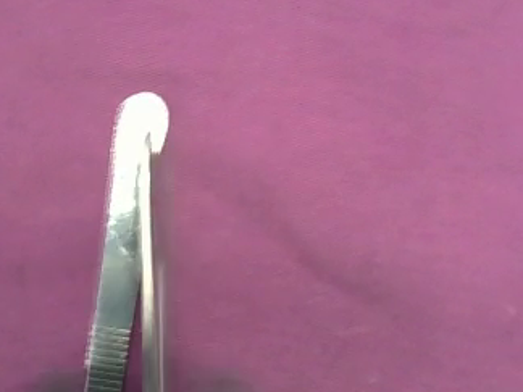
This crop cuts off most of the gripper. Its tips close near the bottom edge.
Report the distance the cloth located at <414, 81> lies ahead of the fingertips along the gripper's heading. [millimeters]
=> About 64 mm.
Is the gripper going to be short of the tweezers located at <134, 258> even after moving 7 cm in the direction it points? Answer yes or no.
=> No.
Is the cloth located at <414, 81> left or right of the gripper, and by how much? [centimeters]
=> Right 7.1 cm.
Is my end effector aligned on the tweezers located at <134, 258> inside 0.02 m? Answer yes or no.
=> Yes.
